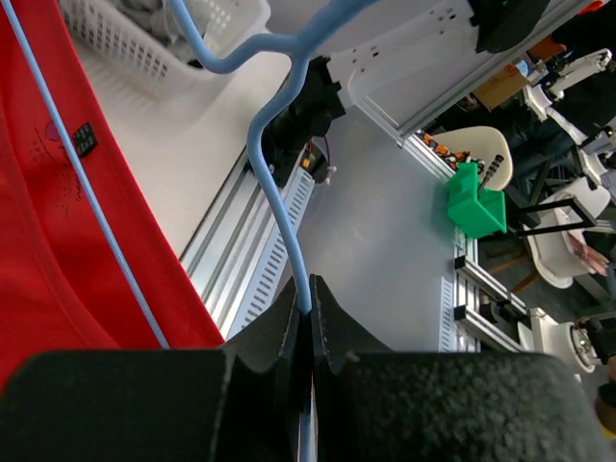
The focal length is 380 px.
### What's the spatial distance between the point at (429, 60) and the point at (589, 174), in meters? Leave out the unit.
2.035

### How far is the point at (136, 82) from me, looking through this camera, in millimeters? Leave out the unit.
509

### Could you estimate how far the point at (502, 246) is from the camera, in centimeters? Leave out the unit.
244.7

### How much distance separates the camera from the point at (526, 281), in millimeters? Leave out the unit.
2428

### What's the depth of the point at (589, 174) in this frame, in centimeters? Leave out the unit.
202.2

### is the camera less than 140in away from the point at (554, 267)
Yes.

